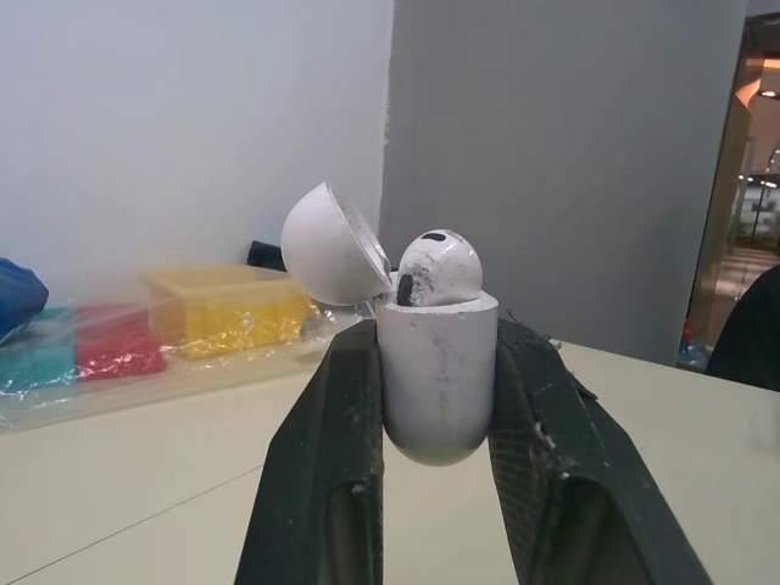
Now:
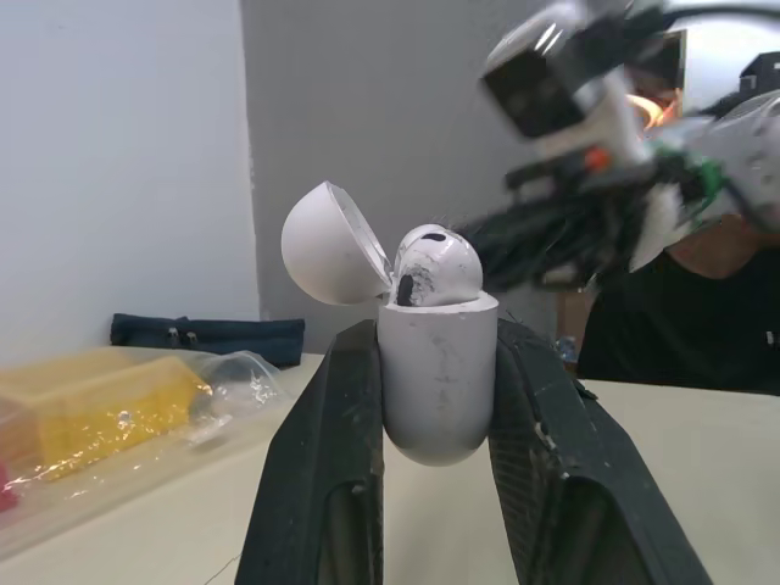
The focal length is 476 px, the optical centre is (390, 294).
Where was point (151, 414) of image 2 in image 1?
[268, 320]
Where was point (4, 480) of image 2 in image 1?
[158, 344]
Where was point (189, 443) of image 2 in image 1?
[295, 350]
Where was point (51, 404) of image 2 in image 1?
[196, 294]
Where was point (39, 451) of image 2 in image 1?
[184, 329]
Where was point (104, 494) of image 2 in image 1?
[225, 374]
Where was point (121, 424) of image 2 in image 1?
[244, 322]
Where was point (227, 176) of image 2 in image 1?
[366, 119]
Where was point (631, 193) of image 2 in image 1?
moved
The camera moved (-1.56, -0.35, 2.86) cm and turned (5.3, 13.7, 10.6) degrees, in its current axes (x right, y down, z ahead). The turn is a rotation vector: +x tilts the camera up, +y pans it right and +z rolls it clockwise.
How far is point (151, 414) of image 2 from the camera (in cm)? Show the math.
Match in image 1: (268, 320)
Lens distortion: small
Corrected for the turn = (268, 320) rotated by (-5.3, -13.7, -10.6) degrees = (147, 405)
Disparity in y = 405 - 414 = -9 px, too small to triangulate
Depth by eye ~ 46.4 cm
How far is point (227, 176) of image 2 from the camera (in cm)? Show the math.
Match in image 1: (366, 119)
Lens distortion: small
Corrected for the turn = (366, 119) rotated by (-5.3, -13.7, -10.6) degrees = (222, 178)
Disparity in x = 222 - 227 = -5 px, too small to triangulate
Depth by eye ~ 85.8 cm
